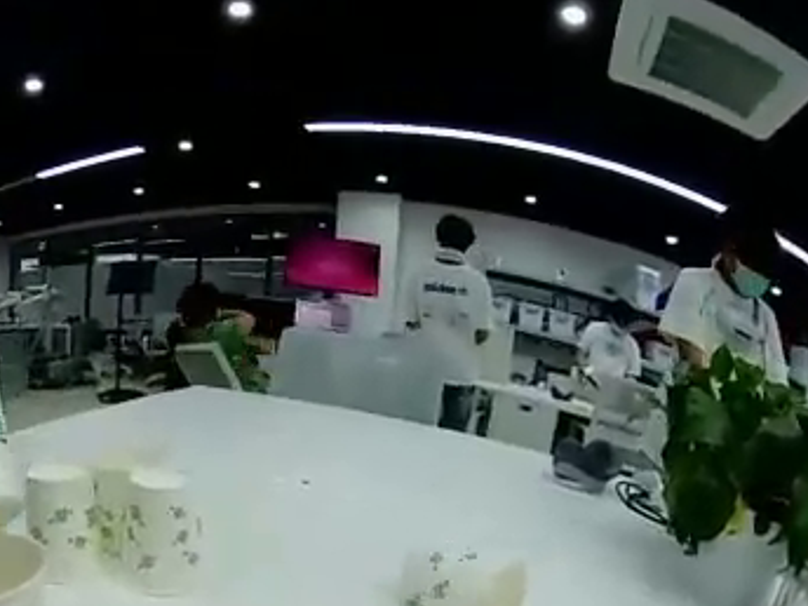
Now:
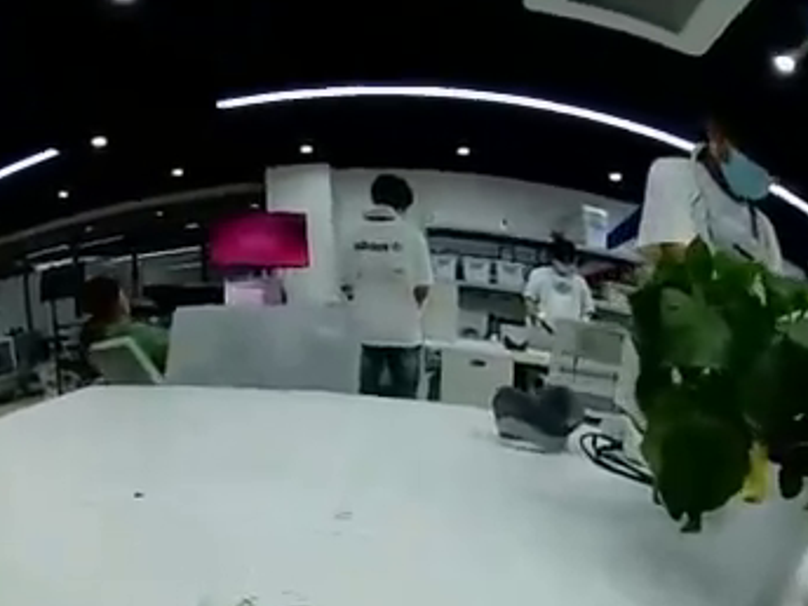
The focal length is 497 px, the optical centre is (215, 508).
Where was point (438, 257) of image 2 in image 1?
[495, 300]
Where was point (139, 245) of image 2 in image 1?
[204, 249]
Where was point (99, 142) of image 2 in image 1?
[186, 146]
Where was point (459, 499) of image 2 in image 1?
[531, 517]
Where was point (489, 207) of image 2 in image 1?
[549, 256]
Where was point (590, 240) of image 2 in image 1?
[641, 299]
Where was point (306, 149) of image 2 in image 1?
[381, 178]
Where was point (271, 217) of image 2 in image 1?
[347, 244]
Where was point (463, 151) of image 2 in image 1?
[531, 200]
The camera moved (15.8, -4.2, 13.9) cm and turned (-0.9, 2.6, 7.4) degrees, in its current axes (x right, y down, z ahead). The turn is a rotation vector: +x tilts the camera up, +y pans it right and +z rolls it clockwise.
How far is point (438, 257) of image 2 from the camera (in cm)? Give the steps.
Same point in image 1: (495, 300)
Lens distortion: too large to triangulate
Estimated depth ≈ 387.9 cm
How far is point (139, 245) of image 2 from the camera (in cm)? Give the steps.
Same point in image 1: (204, 249)
Lens distortion: too large to triangulate
Estimated depth ≈ 502.5 cm
